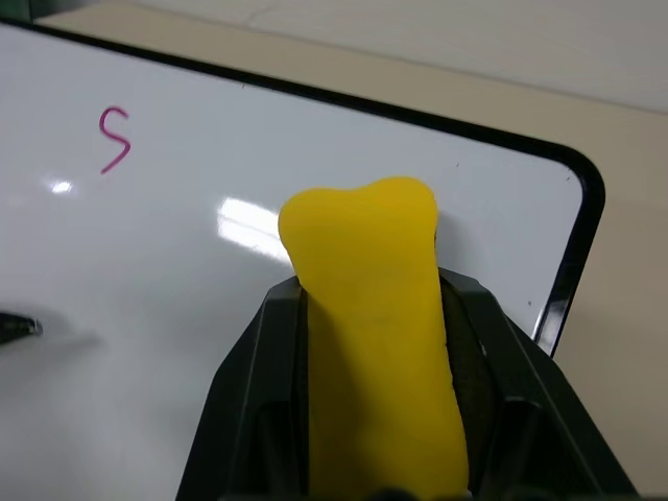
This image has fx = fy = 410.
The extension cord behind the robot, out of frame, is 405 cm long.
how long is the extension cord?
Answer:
The extension cord is 405 cm long.
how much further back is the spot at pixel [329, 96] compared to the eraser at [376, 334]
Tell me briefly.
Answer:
Estimated 4.2 cm.
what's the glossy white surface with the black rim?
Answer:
a whiteboard
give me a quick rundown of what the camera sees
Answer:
A yellow block-like object sits between two black gripper fingers, over a whiteboard with a black rim. There's a pink S-shaped mark at the upper left and a dark pointed tip poking in from the left edge. Beyond the board is a plain beige surface.
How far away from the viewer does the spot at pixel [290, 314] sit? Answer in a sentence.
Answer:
It's 8.1 cm away.
